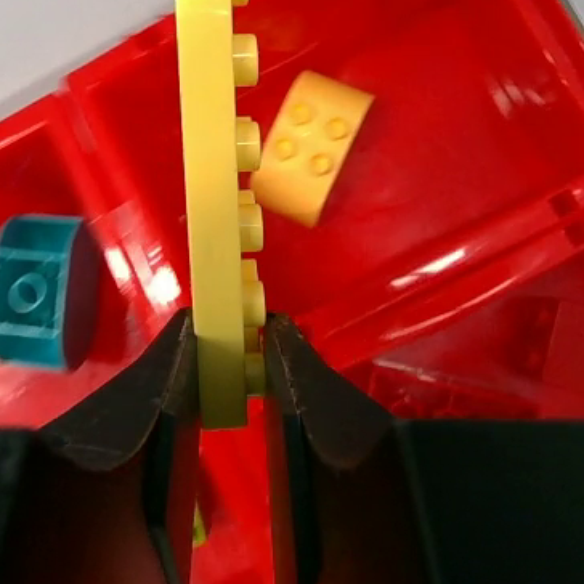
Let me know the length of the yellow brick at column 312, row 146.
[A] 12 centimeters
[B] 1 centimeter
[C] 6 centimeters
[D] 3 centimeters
C
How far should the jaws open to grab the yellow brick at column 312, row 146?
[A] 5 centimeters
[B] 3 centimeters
B
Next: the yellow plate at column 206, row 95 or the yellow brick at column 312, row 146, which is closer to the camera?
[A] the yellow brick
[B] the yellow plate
B
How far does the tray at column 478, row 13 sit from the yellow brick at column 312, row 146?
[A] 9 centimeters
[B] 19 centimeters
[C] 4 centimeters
A
